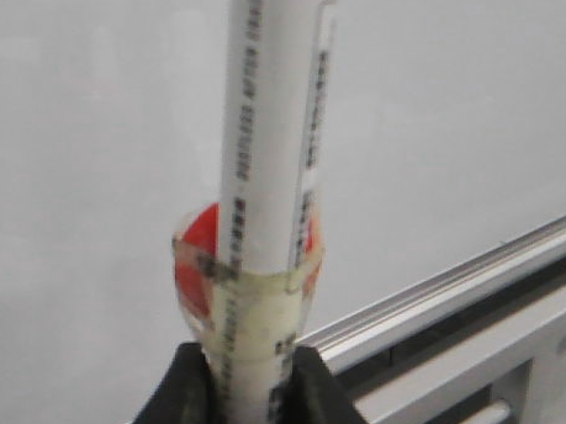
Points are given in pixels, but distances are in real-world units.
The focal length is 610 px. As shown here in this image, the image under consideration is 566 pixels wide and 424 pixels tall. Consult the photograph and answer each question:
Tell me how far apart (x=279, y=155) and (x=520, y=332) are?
25.1 cm

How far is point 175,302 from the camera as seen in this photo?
0.172 metres

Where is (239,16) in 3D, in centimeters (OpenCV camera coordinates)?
(-0.5, -2.3, 7.2)

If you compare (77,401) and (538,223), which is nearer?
(77,401)

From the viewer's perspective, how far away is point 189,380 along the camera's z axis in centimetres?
9.4

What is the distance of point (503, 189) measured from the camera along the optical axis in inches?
9.90

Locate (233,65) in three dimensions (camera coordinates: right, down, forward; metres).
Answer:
(-0.006, -0.018, 0.075)

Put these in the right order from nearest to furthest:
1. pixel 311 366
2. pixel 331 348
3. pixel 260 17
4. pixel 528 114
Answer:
pixel 260 17 → pixel 311 366 → pixel 331 348 → pixel 528 114

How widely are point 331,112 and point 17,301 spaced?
10.2 cm

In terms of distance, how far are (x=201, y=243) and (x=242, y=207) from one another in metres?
0.014

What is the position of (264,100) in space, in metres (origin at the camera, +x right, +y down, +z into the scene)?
(-0.002, -0.014, 0.074)

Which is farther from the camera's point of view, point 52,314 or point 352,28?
point 352,28

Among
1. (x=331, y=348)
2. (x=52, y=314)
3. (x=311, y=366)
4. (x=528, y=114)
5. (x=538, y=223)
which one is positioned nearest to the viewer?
(x=311, y=366)

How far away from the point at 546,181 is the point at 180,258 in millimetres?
217

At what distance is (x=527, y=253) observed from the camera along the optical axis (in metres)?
0.273

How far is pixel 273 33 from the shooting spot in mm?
71

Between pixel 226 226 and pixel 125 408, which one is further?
pixel 125 408

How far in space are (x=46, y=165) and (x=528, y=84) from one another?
181 millimetres

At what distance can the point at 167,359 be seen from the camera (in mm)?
177

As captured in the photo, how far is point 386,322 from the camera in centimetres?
23.3

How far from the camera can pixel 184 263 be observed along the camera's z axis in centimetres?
9.5

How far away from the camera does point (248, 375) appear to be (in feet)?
0.304

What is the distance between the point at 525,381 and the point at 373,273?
138mm
